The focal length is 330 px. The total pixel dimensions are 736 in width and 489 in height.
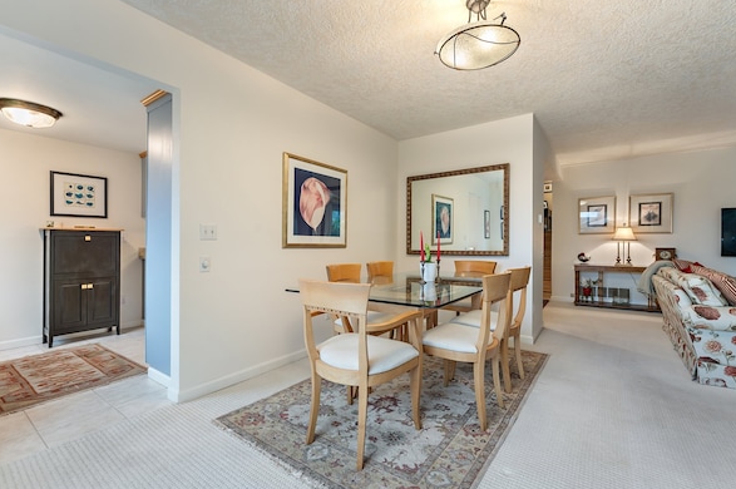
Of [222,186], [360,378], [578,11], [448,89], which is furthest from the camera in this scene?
[448,89]

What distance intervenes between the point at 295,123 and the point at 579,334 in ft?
13.2

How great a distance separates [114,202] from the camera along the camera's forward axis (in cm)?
450

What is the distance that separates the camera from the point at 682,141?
4426 millimetres

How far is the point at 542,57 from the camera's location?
2.48 meters

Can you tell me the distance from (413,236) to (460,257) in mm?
709

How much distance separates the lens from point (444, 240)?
13.9 feet

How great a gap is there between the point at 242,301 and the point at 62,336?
300 cm

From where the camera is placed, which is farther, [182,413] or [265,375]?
[265,375]

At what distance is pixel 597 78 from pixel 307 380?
11.6 feet

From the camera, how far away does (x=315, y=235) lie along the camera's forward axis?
3297 millimetres

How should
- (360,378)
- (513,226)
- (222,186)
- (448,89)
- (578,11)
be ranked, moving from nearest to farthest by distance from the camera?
(360,378), (578,11), (222,186), (448,89), (513,226)

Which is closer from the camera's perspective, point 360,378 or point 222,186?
point 360,378

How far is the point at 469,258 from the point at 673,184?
3.97 metres

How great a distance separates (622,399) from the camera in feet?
7.27

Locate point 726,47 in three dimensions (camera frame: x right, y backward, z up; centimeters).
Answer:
(259, -226, 142)

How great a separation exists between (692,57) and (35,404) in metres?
5.36

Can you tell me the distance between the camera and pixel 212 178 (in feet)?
8.10

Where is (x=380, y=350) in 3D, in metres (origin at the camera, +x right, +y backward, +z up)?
(0.07, -1.79, -0.58)

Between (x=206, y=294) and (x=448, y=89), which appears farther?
(x=448, y=89)

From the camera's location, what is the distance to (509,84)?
9.53ft

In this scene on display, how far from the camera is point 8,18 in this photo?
1.66m

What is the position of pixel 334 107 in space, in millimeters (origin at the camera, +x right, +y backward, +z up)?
(-349, -3463, 1446)
